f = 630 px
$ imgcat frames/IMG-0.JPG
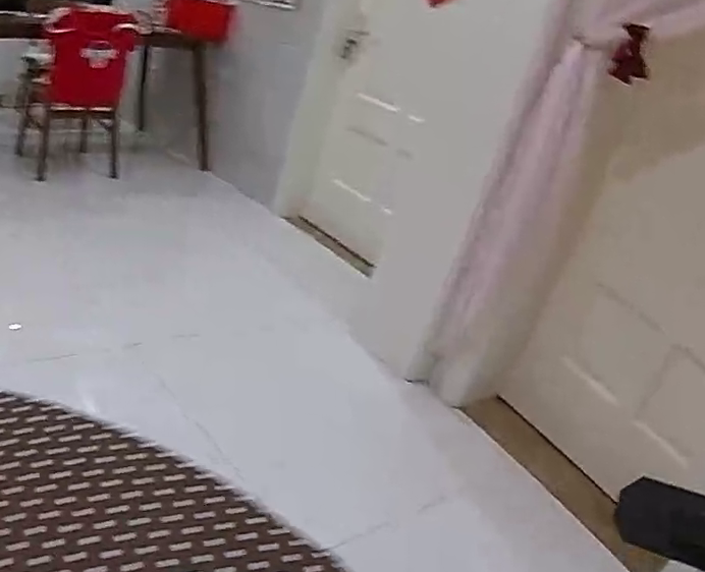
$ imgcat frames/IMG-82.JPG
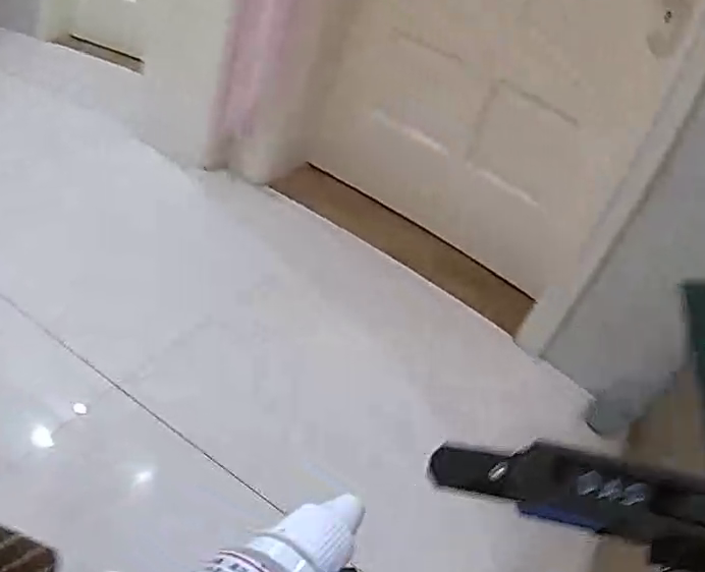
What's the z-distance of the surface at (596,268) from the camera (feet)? 4.7
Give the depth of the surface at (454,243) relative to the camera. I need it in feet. 6.1
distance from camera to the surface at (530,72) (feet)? 5.0
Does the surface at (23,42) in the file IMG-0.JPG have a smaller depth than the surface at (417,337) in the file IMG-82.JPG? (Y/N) N
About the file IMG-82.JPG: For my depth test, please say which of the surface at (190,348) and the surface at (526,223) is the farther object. surface at (526,223)
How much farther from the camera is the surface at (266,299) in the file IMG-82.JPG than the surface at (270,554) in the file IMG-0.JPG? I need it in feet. 3.7
